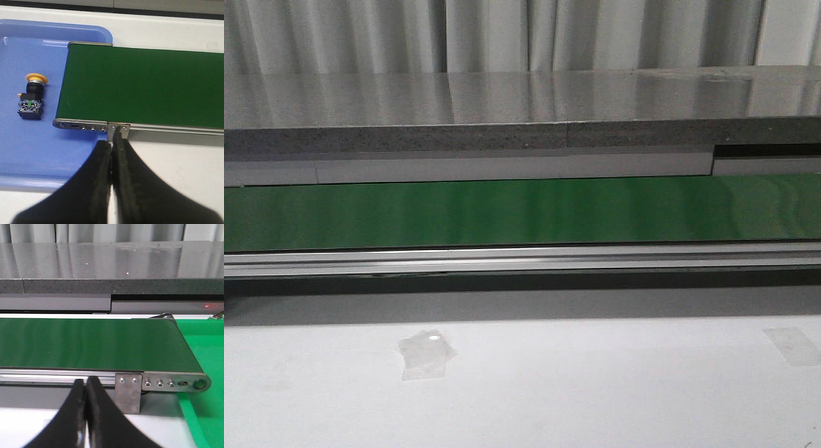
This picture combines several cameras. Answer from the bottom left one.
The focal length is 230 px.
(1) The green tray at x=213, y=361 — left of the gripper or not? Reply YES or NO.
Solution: NO
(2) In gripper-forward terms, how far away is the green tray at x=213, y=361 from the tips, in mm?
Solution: 262 millimeters
